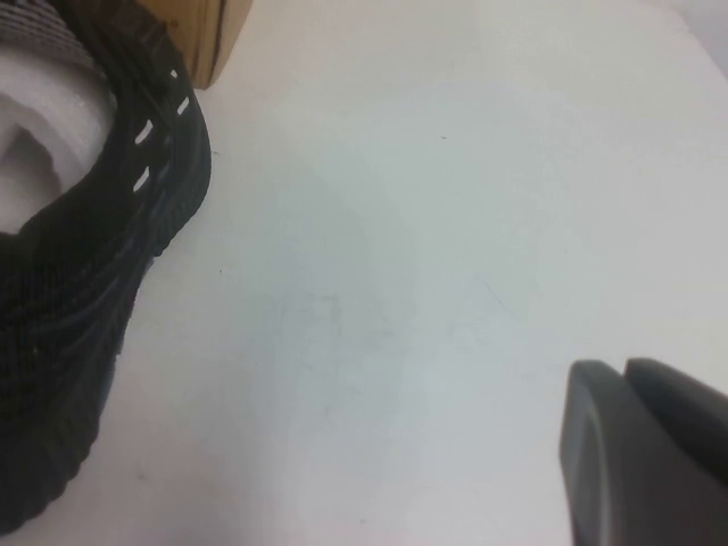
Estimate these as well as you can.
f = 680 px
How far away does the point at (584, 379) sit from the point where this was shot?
Depth: 0.111 m.
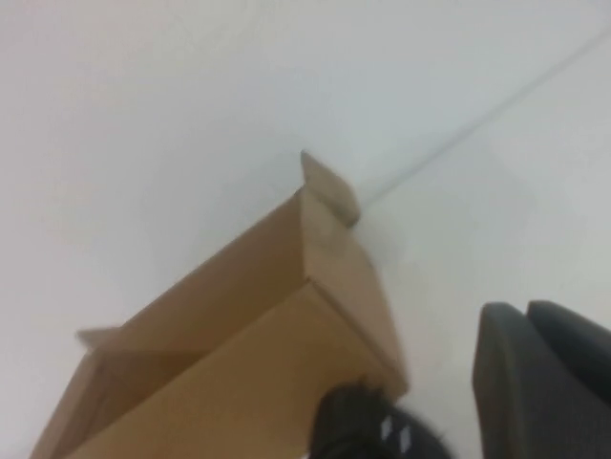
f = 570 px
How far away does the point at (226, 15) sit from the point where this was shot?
Depth: 0.510 m.
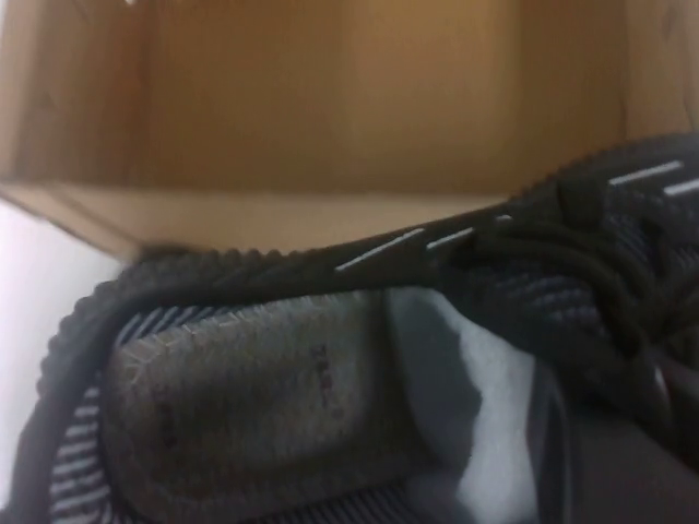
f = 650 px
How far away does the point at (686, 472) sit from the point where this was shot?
Depth: 0.076 m.
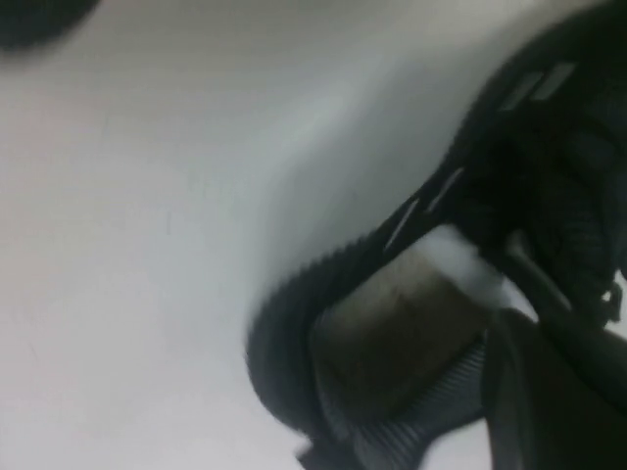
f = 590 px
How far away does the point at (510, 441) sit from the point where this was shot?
Depth: 0.103 m.
